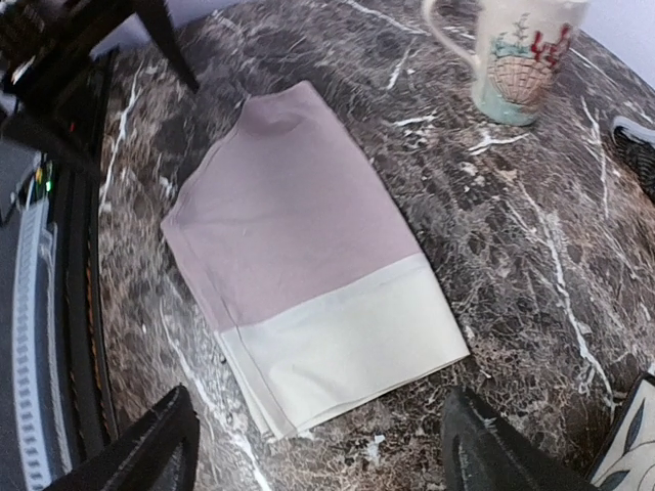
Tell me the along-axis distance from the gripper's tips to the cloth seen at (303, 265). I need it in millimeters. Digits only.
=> 153
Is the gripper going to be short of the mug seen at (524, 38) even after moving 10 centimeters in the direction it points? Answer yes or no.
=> Yes
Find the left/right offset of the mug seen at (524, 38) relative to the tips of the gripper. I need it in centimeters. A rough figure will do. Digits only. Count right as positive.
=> 15
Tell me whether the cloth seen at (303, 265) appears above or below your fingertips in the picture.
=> Above
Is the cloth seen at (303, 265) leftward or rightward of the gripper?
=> left
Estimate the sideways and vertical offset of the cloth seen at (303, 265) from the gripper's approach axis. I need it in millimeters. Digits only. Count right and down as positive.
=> (-11, 31)
